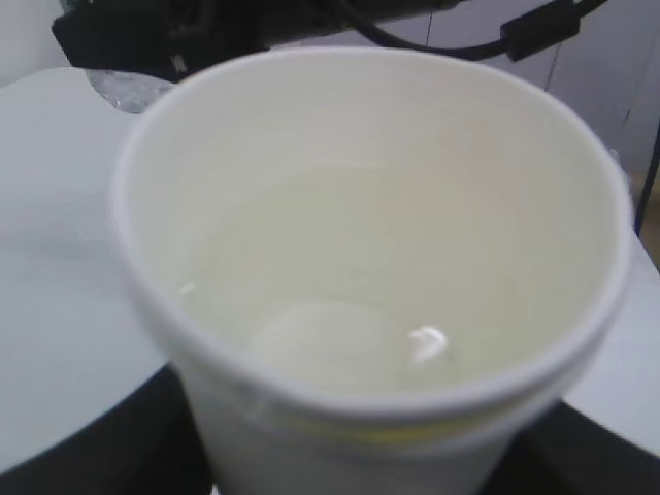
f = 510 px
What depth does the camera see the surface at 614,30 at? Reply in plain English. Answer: That's 75.9 centimeters.
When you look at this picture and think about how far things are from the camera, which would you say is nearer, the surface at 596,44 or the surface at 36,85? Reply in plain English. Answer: The surface at 36,85 is closest.
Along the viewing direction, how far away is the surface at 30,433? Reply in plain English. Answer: 19.5 centimeters or so.
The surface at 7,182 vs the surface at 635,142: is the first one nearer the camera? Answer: yes
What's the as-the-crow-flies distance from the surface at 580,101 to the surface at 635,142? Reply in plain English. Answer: About 12.5 centimeters, straight-line.
